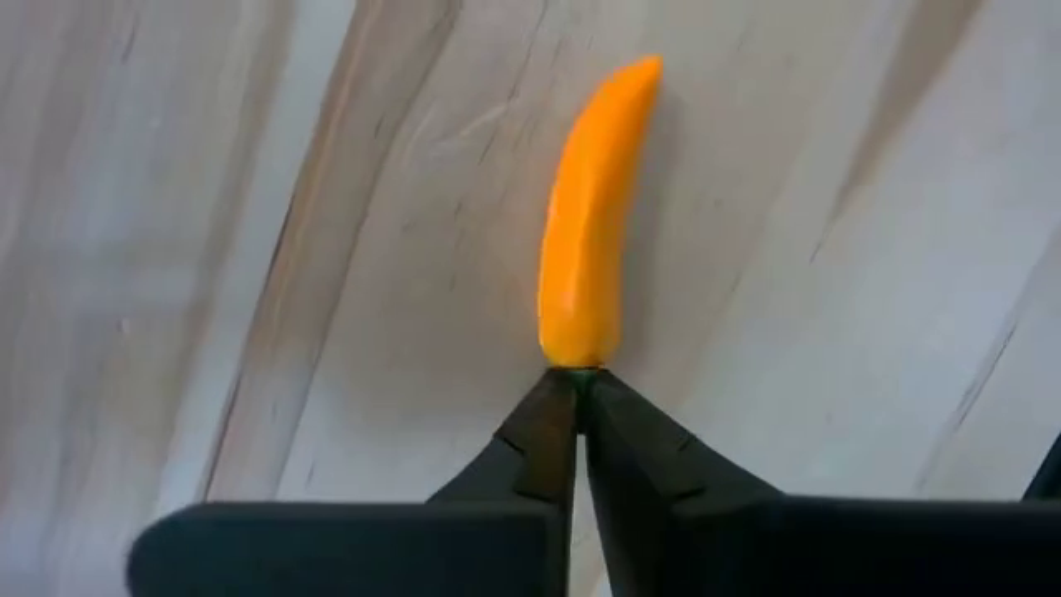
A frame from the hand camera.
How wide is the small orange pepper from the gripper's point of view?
About 0.5 inches

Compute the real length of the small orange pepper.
About 2.0 inches

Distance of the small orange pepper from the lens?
About 3.5 inches

